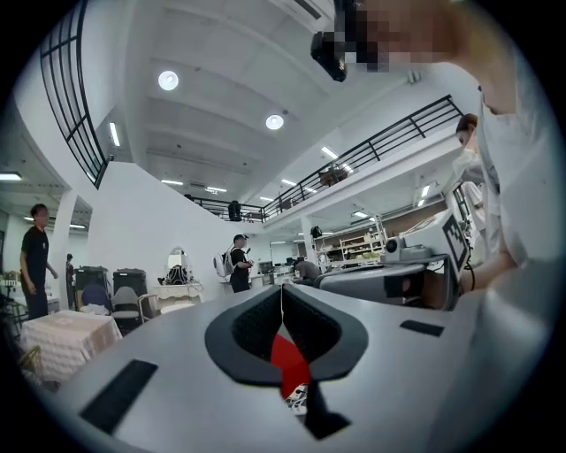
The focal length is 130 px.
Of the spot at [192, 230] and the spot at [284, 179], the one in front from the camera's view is the spot at [192, 230].
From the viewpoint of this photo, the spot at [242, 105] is 2.78 m away.
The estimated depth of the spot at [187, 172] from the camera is 4.48 m.
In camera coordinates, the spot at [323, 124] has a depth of 3.48 m.
